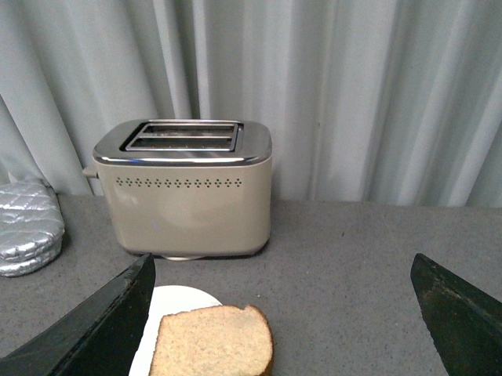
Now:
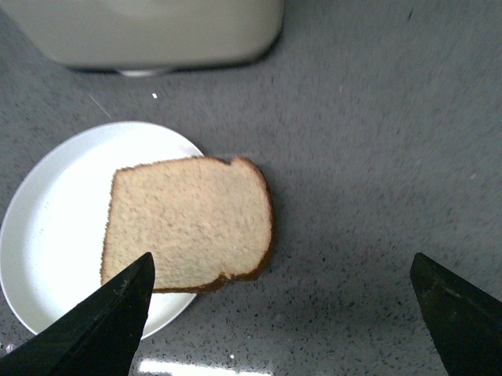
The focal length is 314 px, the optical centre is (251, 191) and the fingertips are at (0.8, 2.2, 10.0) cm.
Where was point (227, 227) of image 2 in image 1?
[243, 348]
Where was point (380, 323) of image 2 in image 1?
out of view
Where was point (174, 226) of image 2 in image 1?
[205, 350]
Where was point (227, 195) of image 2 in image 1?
[242, 328]
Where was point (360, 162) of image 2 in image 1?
[324, 315]
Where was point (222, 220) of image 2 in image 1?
[239, 343]
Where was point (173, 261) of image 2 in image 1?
[204, 373]
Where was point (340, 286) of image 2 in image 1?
out of view
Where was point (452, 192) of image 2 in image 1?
[385, 334]
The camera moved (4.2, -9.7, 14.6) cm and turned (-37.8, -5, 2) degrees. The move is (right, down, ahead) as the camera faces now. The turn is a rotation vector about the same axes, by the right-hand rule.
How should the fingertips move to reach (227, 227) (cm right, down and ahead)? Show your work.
In image 1: (243, 348)
Lens distortion: small
With the camera's turn undone = (243, 348) rotated by (37.8, 5, -2) degrees = (272, 128)
Disparity in y = 128 - 227 = -99 px
Pixels from centre = 128 - 191 = -63 px
Depth = (focal length · move down - pixels from centre · move ahead) / disparity = (314 · (-9.7) - (-63) · 14.6) / (-99) = (-3045.8 - (-919.8)) / (-99) = -2126 / (-99) = 21.5 cm
Right of the camera = (x - centre x) · depth / focal length = (227 - 251) · 21.5 / 314 = -1.6 cm
Down from the camera = (y - centre y) · depth / focal length = (227 - 191) · 21.5 / 314 = 2.5 cm
Offset = (right, down, depth) - fingertips = (-1.6, 2.5, 21.5) - (0.8, 2.2, 10.0) = (-2.4, 0.3, 11.5) cm
Is that point where the fingertips would close? no
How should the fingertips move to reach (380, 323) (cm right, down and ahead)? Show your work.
In image 1: out of view, so can't triangulate
Depth ≈ 22.1 cm
Right of the camera ≈ 9.2 cm
Down from the camera ≈ 9.4 cm
Offset = (right, down, depth) - fingertips = (9.2, 9.4, 22.1) - (0.8, 2.2, 10.0) = (8.4, 7.2, 12.1) cm
Is that point where the fingertips would close? no
